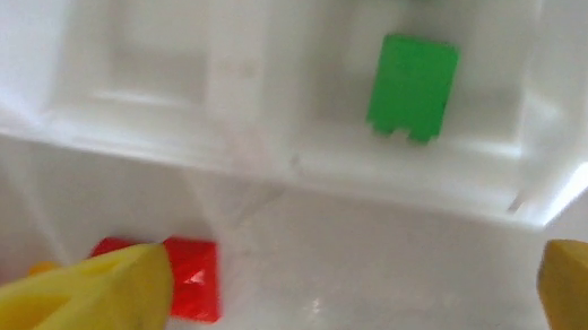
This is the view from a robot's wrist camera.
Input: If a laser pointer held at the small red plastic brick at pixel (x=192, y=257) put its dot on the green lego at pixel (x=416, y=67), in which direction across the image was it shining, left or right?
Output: right
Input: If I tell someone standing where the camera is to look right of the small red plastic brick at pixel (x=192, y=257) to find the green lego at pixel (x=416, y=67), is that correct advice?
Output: yes
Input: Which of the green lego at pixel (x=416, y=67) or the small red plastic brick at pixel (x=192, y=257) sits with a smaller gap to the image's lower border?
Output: the small red plastic brick
